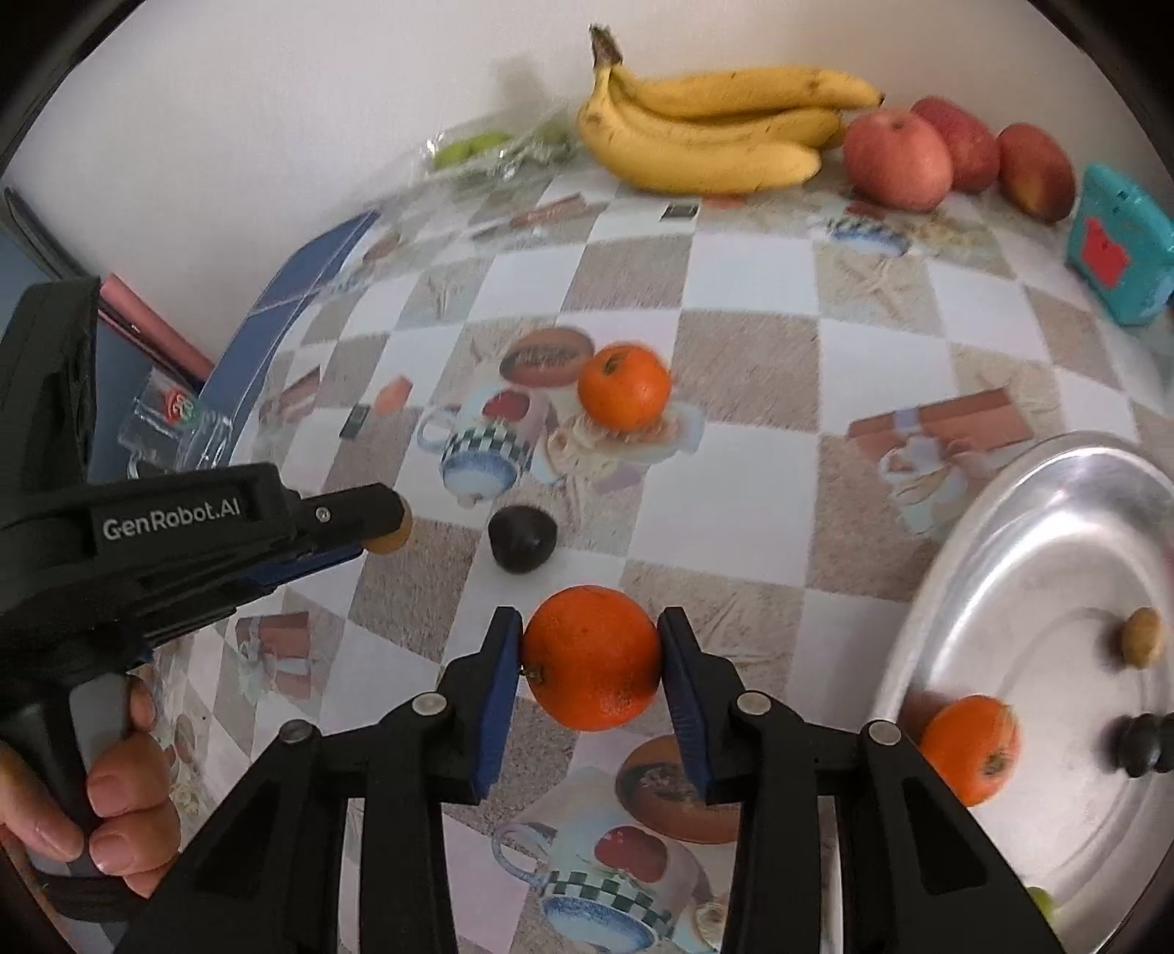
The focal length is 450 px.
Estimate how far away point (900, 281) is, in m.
0.165
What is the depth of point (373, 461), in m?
0.237
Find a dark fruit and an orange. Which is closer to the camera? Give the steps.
Dark fruit: pixel (522, 538), depth ~ 16.6 cm
Orange: pixel (591, 666), depth ~ 10.3 cm
Compare the depths: 10.3 < 16.6
Closer: orange
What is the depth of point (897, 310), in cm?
16.1
